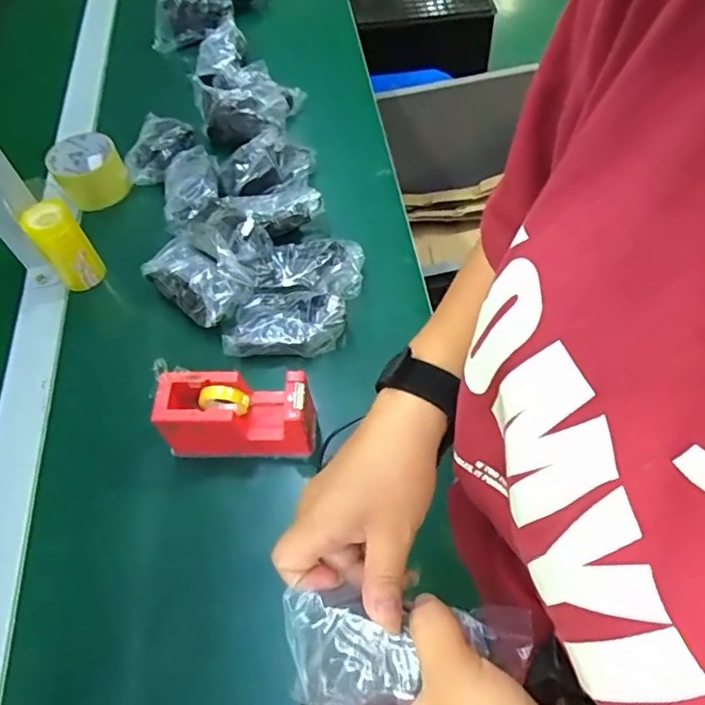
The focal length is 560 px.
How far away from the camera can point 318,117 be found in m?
1.31

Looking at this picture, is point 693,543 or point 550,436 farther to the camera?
point 550,436

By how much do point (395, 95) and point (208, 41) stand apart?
311mm

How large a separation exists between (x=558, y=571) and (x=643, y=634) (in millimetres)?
37

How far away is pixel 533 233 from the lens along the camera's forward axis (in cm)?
22.9

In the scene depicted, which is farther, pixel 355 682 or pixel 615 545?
pixel 355 682

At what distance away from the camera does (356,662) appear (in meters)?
0.28

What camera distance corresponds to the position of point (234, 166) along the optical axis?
0.69 meters

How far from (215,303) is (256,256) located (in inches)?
2.52

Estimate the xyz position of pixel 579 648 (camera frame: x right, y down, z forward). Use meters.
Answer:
(0.080, 0.104, 0.196)

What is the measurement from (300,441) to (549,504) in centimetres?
31.0

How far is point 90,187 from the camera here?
0.69 meters

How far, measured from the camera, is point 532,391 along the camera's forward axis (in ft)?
0.72

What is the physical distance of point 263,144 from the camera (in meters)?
0.67

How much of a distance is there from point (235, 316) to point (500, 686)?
0.43 metres

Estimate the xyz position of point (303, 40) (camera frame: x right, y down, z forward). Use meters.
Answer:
(-0.099, -0.633, 1.134)

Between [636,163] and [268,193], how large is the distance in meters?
0.54

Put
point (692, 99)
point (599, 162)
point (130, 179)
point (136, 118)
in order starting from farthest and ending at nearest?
point (136, 118), point (130, 179), point (599, 162), point (692, 99)

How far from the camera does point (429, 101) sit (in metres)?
0.98

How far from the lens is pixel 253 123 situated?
28.72 inches

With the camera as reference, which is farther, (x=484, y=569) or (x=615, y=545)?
(x=484, y=569)

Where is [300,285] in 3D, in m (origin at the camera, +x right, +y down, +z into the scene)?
(-0.055, -0.071, 0.596)

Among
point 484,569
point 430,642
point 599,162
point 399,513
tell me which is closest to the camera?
point 599,162
